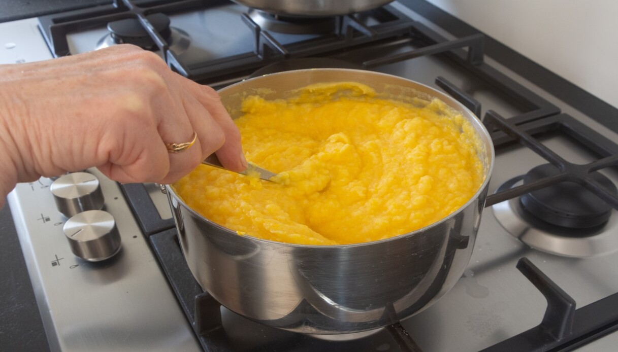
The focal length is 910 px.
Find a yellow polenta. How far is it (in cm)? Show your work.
Location: (339, 167)
Opposite edges: (174, 186), (476, 152)
Size in pixels = √((476 − 174)² + (186 − 152)²) = 304 px
Actual size ≈ 20.3 cm
Depth = focal length × actual size ÷ size in pixels = 910 × 20.3 ÷ 304 = 60.8 cm
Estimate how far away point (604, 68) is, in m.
0.75
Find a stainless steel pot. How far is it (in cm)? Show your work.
Location: (331, 269)
Opposite edges: (193, 271), (480, 214)
Size in pixels = √((480 − 193)² + (271 − 214)²) = 293 px
Actual size ≈ 16.7 cm
Depth = focal length × actual size ÷ size in pixels = 910 × 16.7 ÷ 293 = 51.9 cm
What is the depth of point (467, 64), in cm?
80.3
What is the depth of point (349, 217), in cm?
57.9
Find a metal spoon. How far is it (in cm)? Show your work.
Location: (247, 172)
Opposite edges: (204, 160), (275, 175)
Size in pixels = √((275 − 204)² + (175 − 160)²) = 73 px
Actual size ≈ 4.7 cm
Depth = focal length × actual size ÷ size in pixels = 910 × 4.7 ÷ 73 = 58.6 cm
